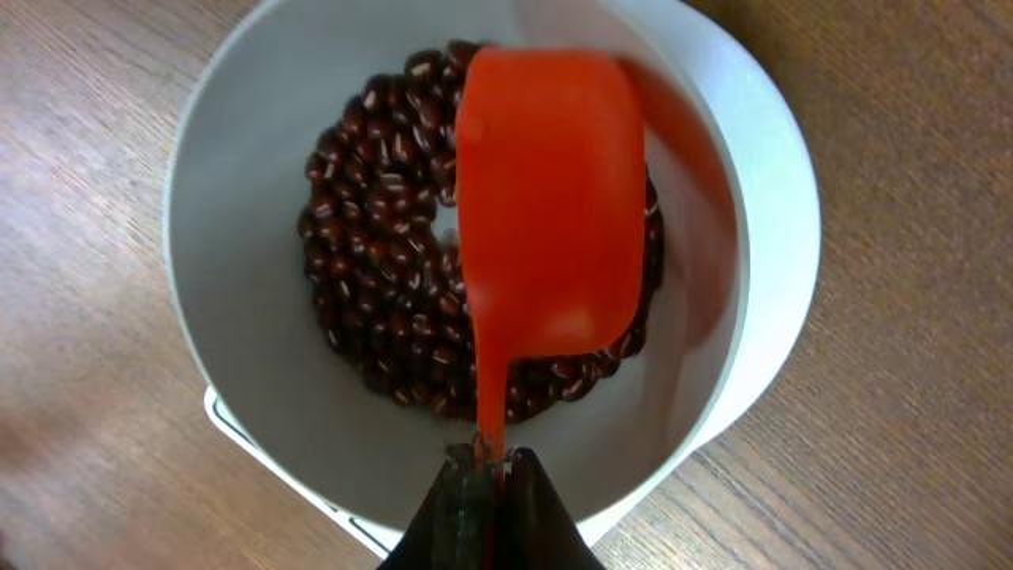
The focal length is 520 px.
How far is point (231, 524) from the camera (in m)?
0.249
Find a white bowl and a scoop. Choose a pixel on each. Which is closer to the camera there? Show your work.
White bowl: at (353, 445), depth ≈ 13.3 cm
Scoop: at (550, 119), depth ≈ 8.9 cm
Compare the depths: 8.9 < 13.3
Closer: scoop
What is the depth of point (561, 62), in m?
0.094
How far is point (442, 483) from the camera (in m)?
0.076
